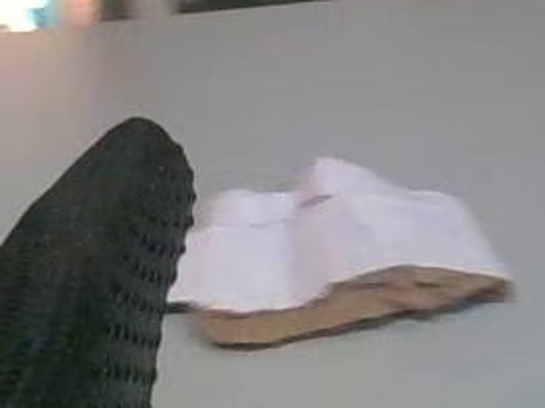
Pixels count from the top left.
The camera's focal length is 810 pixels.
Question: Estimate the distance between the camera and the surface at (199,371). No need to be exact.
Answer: I'd estimate 26 cm.

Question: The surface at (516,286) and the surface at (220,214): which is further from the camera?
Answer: That would be the surface at (220,214).

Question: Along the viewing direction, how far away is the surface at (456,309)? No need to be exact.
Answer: It's roughly 27 cm from the lens.

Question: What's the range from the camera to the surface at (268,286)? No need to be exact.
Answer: 29 cm.

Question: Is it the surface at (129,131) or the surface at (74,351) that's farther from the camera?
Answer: My answer is the surface at (129,131).

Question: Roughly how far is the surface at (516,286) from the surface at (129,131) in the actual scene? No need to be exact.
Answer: 21 cm or so.

